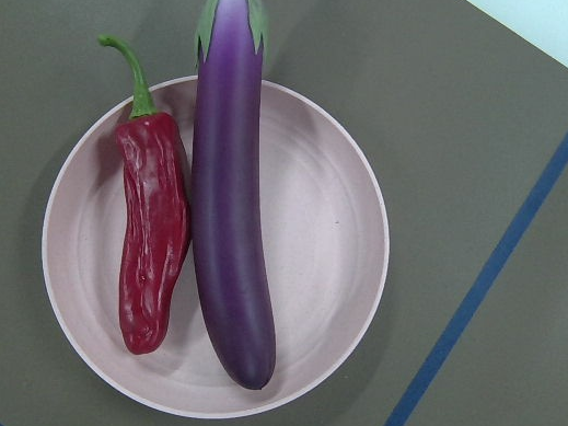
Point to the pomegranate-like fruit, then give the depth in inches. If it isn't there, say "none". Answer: none
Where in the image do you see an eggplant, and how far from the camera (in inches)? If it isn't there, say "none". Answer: (232, 210), 10.6 inches
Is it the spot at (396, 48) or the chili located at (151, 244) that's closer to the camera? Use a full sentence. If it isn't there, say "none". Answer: In the depth comparison of the spot at (396, 48) and the chili located at (151, 244), the closer one is the chili located at (151, 244).
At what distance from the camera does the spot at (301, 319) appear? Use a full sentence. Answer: Measured from the camera, the spot at (301, 319) is 12.0 inches away.
